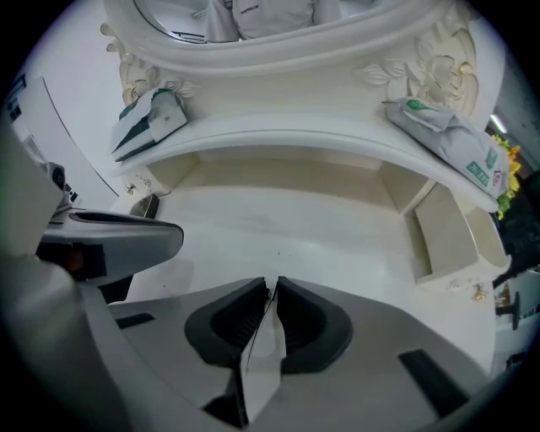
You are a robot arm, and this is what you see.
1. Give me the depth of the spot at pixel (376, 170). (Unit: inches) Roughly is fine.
Roughly 7 in from the viewpoint.
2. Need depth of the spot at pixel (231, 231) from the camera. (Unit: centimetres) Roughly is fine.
14 cm from the camera.
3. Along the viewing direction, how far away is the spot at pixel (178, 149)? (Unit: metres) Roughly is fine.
About 0.11 m from the camera.
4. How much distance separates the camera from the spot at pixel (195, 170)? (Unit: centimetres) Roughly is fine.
Approximately 24 cm.
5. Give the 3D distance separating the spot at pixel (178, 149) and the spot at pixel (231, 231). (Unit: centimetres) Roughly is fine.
Estimated: 11 cm.
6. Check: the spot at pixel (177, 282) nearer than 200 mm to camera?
yep
